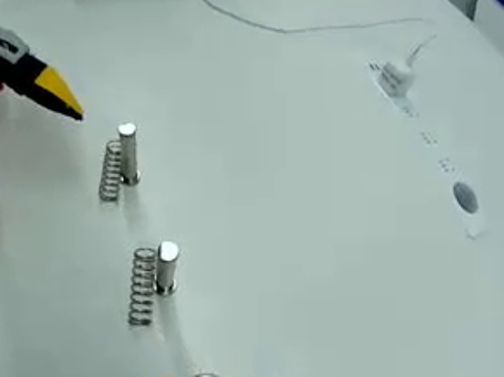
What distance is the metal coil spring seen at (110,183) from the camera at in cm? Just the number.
28.2
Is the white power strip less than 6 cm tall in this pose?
yes
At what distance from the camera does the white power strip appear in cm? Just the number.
38.8
